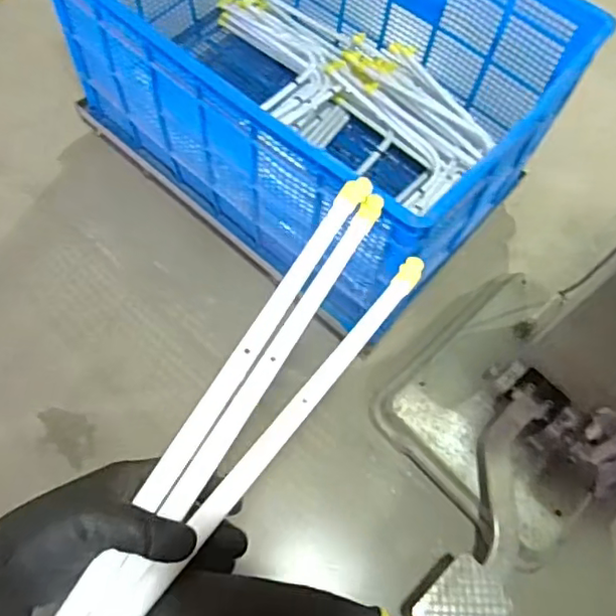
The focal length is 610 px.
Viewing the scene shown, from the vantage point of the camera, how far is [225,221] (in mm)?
1533

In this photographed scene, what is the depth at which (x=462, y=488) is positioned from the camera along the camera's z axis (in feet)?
4.595

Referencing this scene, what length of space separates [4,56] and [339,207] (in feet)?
5.717

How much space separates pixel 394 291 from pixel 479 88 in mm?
1127

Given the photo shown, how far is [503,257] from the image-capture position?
1.682 metres

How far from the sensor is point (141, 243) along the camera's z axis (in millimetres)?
1616

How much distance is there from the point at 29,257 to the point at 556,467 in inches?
55.11

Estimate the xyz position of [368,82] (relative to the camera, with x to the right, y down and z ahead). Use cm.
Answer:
(16.3, -60.9, 160.4)

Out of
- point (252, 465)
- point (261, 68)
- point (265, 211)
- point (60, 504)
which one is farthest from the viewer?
point (261, 68)

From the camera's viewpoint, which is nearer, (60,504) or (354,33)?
(60,504)

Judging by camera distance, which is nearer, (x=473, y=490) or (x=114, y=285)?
(x=473, y=490)

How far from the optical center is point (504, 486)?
4.208ft

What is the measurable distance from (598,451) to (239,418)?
1.033 meters

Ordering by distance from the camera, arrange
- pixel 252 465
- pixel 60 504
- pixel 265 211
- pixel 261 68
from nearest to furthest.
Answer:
pixel 60 504
pixel 252 465
pixel 265 211
pixel 261 68

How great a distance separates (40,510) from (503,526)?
3.600 ft

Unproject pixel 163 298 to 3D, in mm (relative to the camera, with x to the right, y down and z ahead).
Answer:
(-368, -29, 1564)

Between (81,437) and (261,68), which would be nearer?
(81,437)

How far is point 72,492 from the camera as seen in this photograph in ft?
1.275

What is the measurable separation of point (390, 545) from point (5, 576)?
1.227 meters

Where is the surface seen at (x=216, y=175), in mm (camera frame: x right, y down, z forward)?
(-209, -306, 1383)

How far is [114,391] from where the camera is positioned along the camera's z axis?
4.791 ft

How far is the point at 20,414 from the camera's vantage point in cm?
142.3

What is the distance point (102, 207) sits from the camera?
5.425ft
